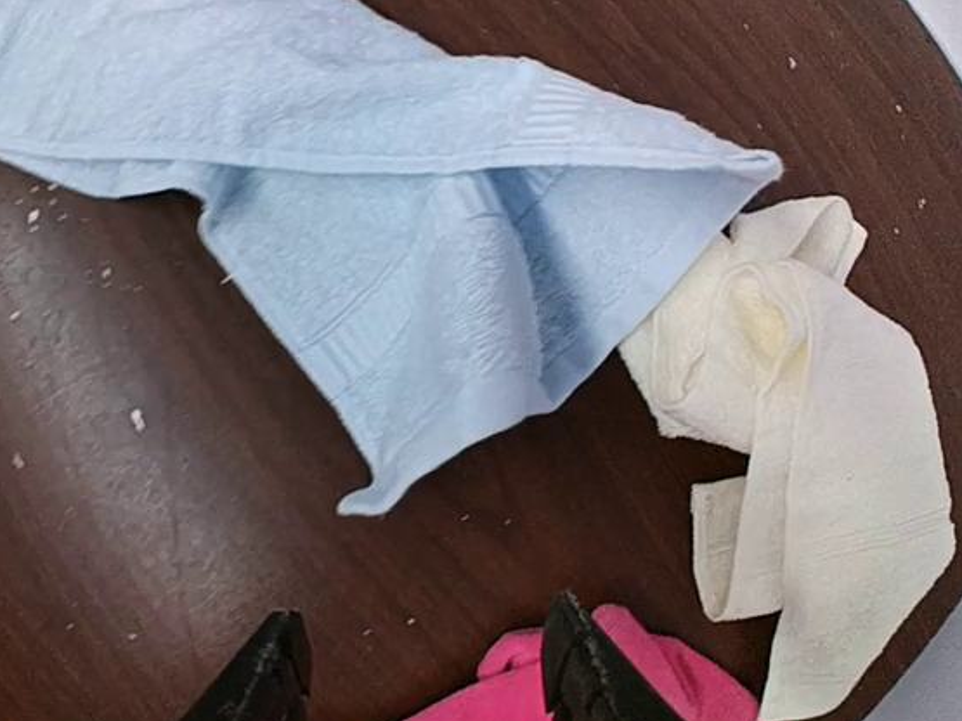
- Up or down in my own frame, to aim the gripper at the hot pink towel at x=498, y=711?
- down
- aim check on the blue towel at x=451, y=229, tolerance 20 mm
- no
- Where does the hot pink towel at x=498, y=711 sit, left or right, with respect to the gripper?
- right
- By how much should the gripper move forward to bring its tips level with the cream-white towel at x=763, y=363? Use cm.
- ~10.6 cm
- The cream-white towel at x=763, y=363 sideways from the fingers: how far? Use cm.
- right 12.3 cm
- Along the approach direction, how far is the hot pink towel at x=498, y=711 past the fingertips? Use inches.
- ~2.0 in
